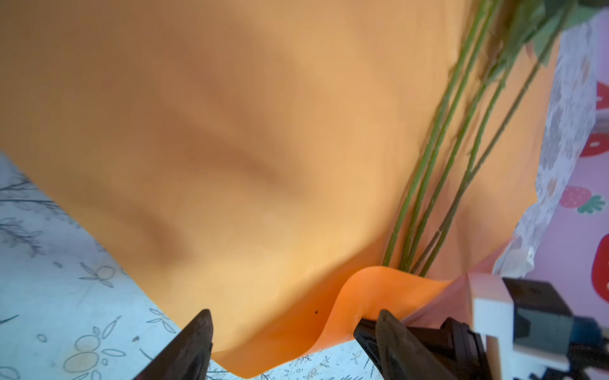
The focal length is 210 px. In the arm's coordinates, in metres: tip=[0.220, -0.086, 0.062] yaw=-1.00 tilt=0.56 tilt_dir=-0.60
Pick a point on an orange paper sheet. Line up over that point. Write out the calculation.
Orange paper sheet: pixel (220, 129)
Where the gripper would land: (252, 261)
Offset right in the image ≈ -0.015 m
Offset up in the image ≈ 0.077 m
Image right, in the arm's axes = (cos(yaw), sin(yaw)) = (cos(-1.00), sin(-1.00)) = (0.540, -0.841)
Image up, in the arm's axes = (-sin(yaw), cos(yaw)) = (0.841, 0.540)
Move = offset right × image right + offset up × image up = -0.015 × (0.540, -0.841) + 0.077 × (0.841, 0.540) = (0.057, 0.054) m
Target = tip + move = (0.220, -0.086) + (0.057, 0.054) = (0.277, -0.032) m
Length of the move = √(0.057² + 0.054²) = 0.079 m
Lined up before the move (within 0.02 m)? 0.079 ≥ 0.02, so no
